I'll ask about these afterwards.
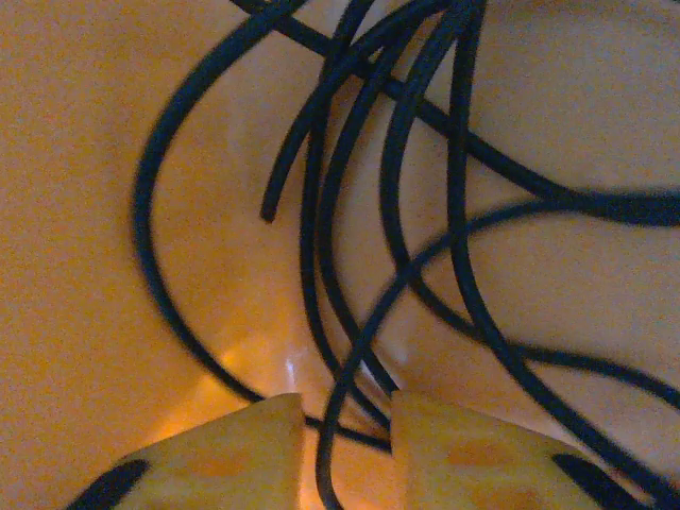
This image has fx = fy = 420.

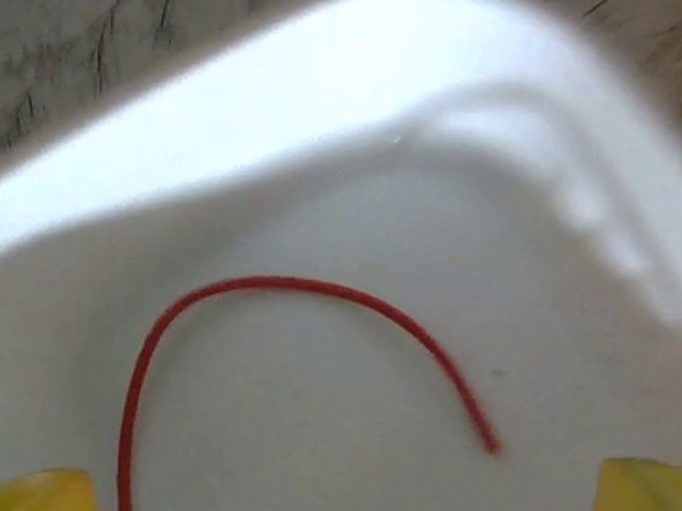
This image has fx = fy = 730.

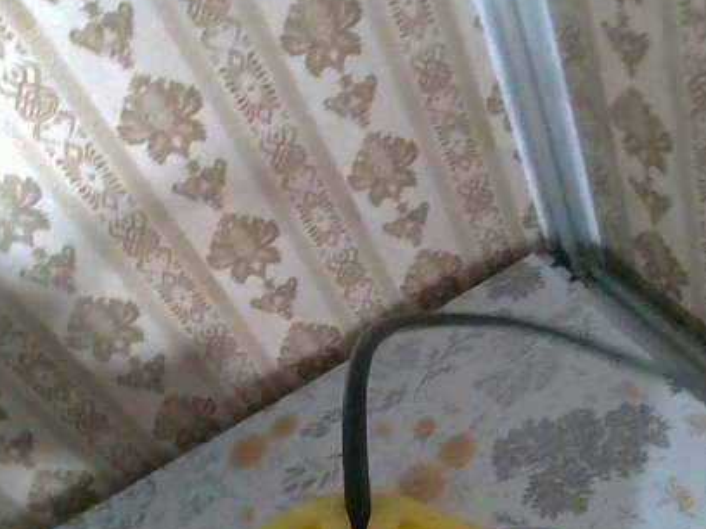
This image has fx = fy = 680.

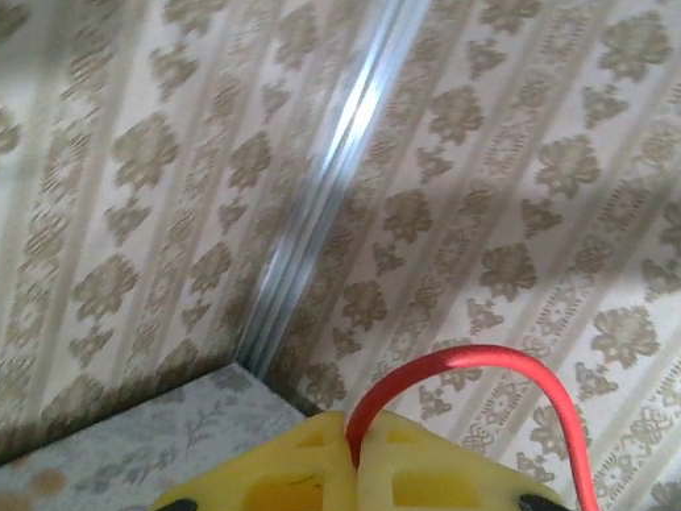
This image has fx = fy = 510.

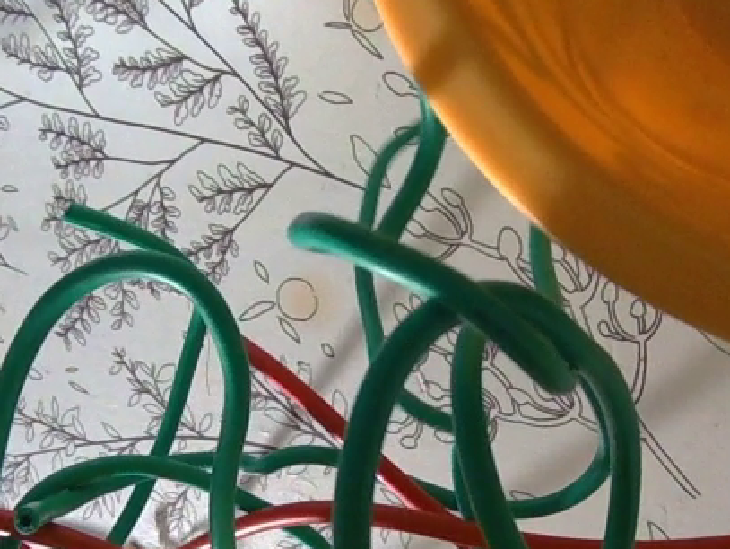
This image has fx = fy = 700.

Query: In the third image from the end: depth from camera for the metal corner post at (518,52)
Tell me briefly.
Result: 558 mm, roughly.
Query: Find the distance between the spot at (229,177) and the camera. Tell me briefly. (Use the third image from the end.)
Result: Close to 558 mm.
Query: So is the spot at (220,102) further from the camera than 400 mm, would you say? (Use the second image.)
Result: no
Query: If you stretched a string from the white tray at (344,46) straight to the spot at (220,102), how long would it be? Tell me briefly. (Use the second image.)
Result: Best guess: 32 mm.
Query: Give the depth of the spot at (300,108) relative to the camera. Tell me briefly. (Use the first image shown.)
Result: 86 mm or so.
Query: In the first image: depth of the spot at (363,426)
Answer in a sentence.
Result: The depth is 108 mm.
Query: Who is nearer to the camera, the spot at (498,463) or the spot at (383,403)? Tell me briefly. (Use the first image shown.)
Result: The spot at (498,463), it seems.
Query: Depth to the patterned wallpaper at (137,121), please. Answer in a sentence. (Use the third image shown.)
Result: The depth is 512 mm.
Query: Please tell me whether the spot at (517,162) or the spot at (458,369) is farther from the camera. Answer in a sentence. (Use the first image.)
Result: The more distant is the spot at (458,369).
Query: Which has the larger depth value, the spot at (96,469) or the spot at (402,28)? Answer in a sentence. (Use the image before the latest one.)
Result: It's the spot at (402,28).
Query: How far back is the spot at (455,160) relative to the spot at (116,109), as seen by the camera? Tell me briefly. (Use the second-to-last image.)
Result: 228 mm.
